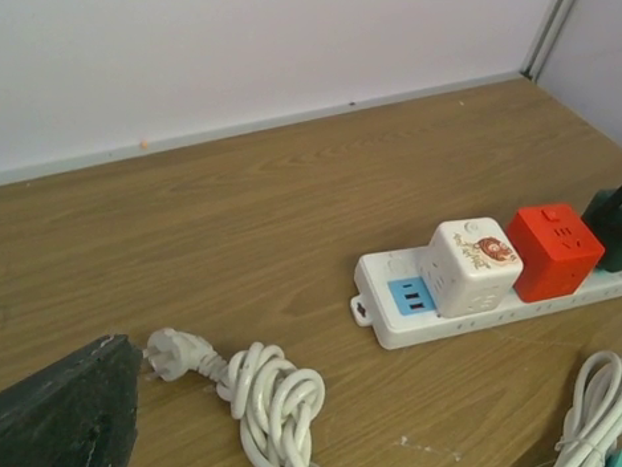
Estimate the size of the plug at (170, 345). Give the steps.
True span ≈ 3.6 cm
Edge pixels: (156, 330), (192, 369)
Apparent span = √((192 - 156)² + (369 - 330)²) = 53 px
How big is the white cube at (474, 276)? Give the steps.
True span ≈ 8.2 cm
Edge pixels: (448, 221), (491, 310)
Apparent span = √((491 - 448)² + (310 - 221)²) = 99 px
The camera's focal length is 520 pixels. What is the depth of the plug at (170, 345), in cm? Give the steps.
Distance from the camera = focal length · true span / apparent span = 520 · 3.6 / 53 = 35.3 cm
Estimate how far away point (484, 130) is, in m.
0.702
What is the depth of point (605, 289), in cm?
49.5
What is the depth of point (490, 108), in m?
0.754
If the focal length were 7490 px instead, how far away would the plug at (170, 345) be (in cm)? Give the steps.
Distance from the camera = focal length · true span / apparent span = 7490 · 3.6 / 53 = 508.8 cm
